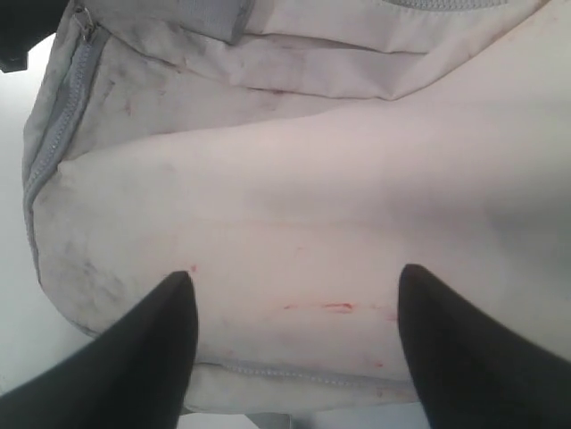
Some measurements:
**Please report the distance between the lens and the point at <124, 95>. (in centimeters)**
30.1cm

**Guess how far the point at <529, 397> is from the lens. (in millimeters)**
61mm

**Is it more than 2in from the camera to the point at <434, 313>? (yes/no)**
yes

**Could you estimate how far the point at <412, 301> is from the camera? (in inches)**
4.2in

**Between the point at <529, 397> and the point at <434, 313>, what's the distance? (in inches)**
1.3in

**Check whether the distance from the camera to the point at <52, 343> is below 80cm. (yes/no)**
yes

